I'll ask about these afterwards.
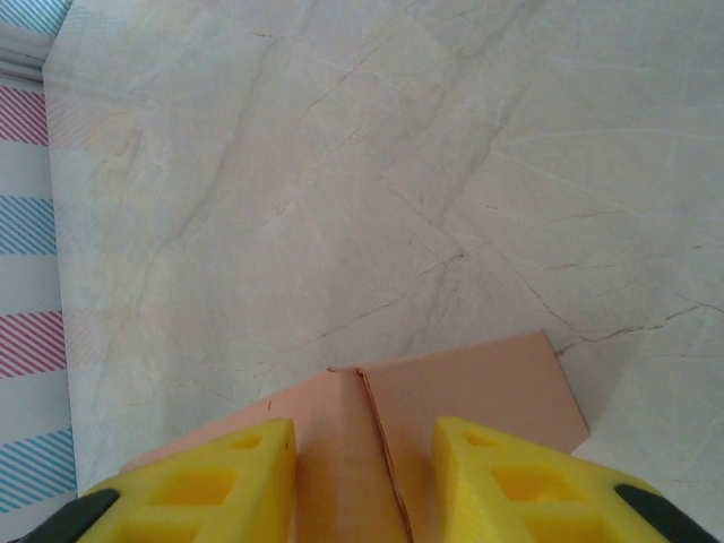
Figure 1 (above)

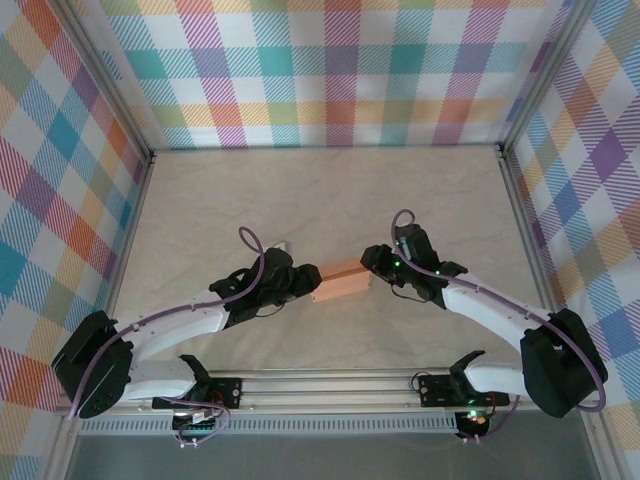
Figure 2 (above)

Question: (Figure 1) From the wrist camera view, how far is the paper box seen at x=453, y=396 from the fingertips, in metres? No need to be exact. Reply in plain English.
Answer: It's 0.03 meters.

